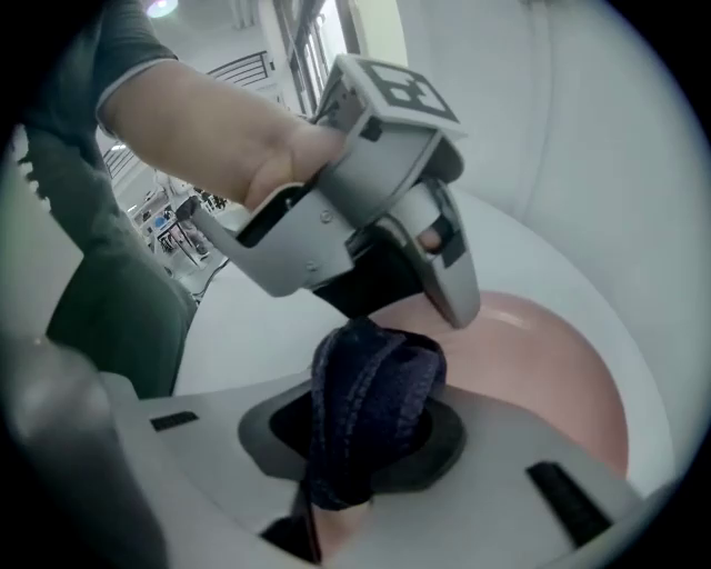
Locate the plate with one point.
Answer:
(546, 356)

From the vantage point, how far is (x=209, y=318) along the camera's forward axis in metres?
0.21

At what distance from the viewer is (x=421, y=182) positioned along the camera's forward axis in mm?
90

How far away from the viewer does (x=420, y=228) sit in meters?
0.10

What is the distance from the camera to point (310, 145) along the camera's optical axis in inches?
3.06

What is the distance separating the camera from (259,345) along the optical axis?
0.558 ft

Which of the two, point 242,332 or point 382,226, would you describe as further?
point 242,332

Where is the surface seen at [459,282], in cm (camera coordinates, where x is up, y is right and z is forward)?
(0.1, 7.0, 10.6)

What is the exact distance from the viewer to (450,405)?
42mm

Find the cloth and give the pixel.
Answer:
(372, 401)

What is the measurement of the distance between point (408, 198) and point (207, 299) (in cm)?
34.6

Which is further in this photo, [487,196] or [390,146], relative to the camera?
[487,196]

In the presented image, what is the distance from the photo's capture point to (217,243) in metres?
0.07

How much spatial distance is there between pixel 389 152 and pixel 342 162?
2.2cm

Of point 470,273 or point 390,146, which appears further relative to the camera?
point 470,273

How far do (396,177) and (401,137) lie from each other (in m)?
0.02

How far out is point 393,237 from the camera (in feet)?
0.34

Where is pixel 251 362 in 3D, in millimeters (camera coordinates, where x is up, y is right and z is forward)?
(-87, -118, 156)

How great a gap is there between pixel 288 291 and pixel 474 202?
1.392 ft
